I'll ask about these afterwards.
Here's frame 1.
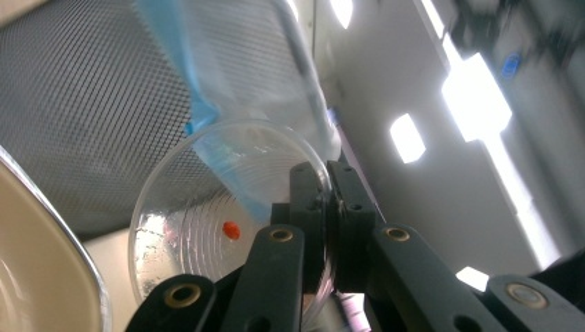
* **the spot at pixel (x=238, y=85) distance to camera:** 169 millimeters
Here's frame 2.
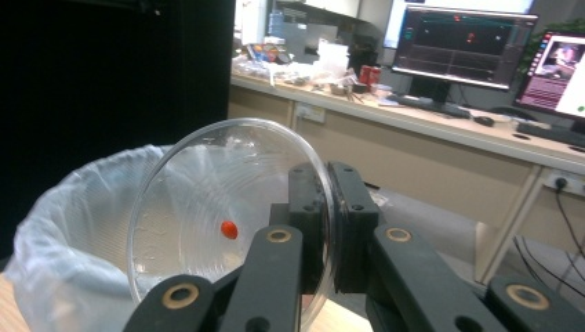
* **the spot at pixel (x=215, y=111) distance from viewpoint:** 1500 millimeters
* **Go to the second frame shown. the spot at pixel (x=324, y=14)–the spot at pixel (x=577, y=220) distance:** 2277 millimeters
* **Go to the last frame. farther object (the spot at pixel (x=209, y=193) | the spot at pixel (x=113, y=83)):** the spot at pixel (x=113, y=83)
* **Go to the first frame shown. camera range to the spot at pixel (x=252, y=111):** 176 millimeters
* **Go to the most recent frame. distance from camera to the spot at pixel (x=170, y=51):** 1193 millimeters
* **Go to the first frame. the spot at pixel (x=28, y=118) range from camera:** 183 millimeters
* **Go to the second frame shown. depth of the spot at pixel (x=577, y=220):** 1194 millimeters
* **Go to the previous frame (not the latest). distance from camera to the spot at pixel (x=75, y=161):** 195 millimeters
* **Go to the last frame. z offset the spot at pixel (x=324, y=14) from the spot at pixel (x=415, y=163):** 1201 millimeters
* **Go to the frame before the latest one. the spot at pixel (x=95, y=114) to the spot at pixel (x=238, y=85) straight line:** 95 millimeters
